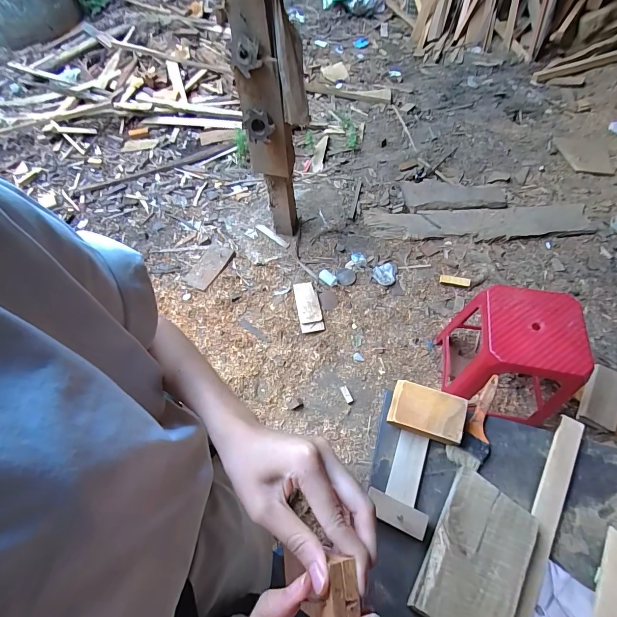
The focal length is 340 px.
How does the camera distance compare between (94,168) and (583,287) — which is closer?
(583,287)

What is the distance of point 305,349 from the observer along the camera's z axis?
4.860ft

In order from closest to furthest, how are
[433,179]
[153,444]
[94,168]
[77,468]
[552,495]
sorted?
[77,468], [153,444], [552,495], [433,179], [94,168]

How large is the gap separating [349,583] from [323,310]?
135.5 cm

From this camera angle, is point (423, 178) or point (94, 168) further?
point (94, 168)

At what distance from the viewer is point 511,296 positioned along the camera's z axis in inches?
41.10

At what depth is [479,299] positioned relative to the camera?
1112 mm

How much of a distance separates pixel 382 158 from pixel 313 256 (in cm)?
90.1

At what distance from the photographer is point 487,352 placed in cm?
96.8

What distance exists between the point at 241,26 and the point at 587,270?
1.77 metres

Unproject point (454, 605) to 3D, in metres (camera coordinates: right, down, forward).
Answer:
(0.189, 0.385, 0.446)

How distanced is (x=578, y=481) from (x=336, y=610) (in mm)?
527

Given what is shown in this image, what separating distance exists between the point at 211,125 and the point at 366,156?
1101mm

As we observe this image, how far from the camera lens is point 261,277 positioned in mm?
1704

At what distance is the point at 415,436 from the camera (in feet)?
1.91

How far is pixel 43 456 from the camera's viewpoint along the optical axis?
18.7 cm

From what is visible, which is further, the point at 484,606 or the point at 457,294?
the point at 457,294

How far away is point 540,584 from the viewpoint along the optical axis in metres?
0.46

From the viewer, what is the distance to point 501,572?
0.46 metres

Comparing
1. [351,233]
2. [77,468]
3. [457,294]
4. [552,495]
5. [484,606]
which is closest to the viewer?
[77,468]

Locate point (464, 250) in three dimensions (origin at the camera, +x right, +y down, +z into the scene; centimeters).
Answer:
(77.8, -29.0, 171.0)

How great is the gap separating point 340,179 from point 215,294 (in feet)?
3.39

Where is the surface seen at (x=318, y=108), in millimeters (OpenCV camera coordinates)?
(74, -1478, 2538)
